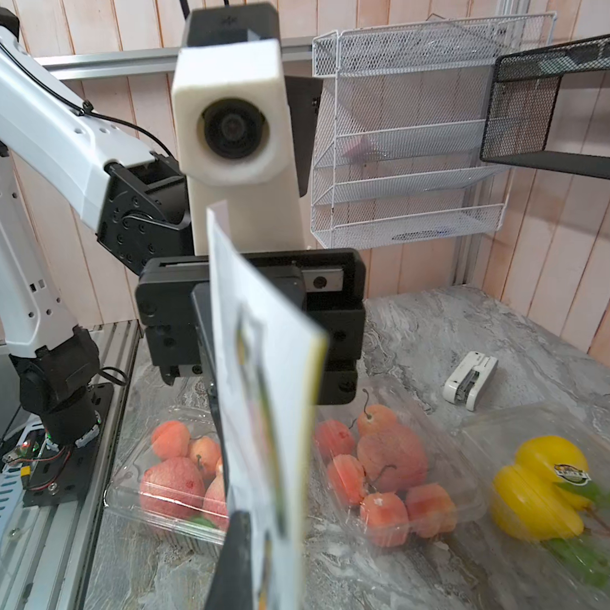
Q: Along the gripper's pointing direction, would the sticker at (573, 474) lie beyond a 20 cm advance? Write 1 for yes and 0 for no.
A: 0
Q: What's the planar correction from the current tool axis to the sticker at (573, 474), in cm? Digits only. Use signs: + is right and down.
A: [+27.6, +16.6]
